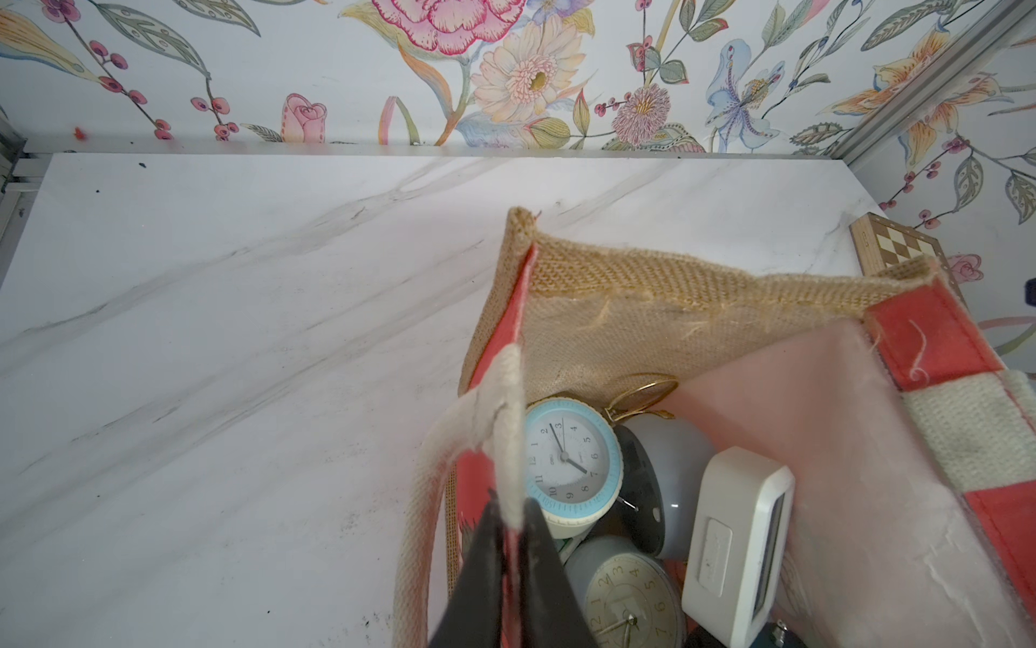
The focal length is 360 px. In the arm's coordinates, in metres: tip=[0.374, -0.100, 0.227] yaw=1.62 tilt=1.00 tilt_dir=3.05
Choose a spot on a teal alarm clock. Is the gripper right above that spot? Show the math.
Teal alarm clock: at (573, 471)
Spot straight below the gripper: (453, 531)
Gap right in the image ~ 0.072 m
Gap up in the image ~ 0.033 m
Image right, in the arm's axes = (cos(yaw), sin(yaw)) = (cos(1.62), sin(1.62)) = (-0.049, 0.999)
Image up, in the arm's axes = (-sin(yaw), cos(yaw)) = (-0.999, -0.049)
Move = gap right * image right + gap up * image up = 0.072 * (-0.049, 0.999) + 0.033 * (-0.999, -0.049) = (-0.036, 0.070) m
Goal = tip + move = (0.374, -0.100) + (-0.036, 0.070) = (0.338, -0.030) m
Distance to move = sqrt((-0.036)**2 + 0.070**2) = 0.079 m
Lined up (within 0.02 m)? 0.079 >= 0.02, so no
